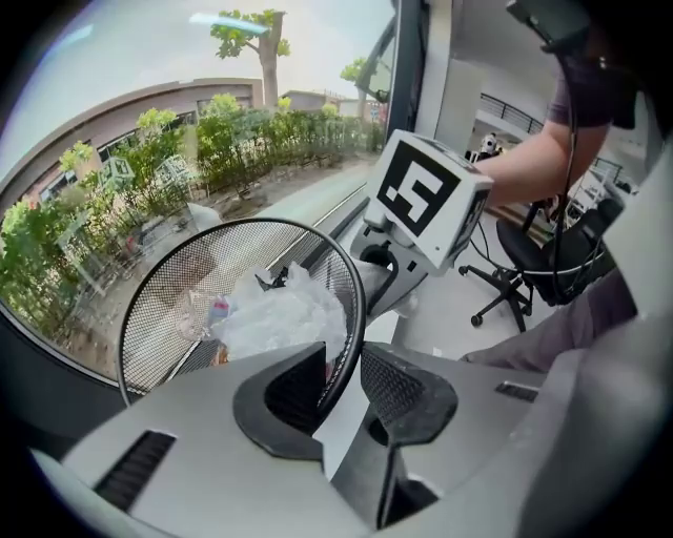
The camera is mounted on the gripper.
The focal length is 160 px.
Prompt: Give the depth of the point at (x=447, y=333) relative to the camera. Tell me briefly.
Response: Looks like 68 centimeters.

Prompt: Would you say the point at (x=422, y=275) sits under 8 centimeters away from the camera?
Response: no

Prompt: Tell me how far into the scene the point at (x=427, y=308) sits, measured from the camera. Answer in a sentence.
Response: It's about 79 centimeters away.

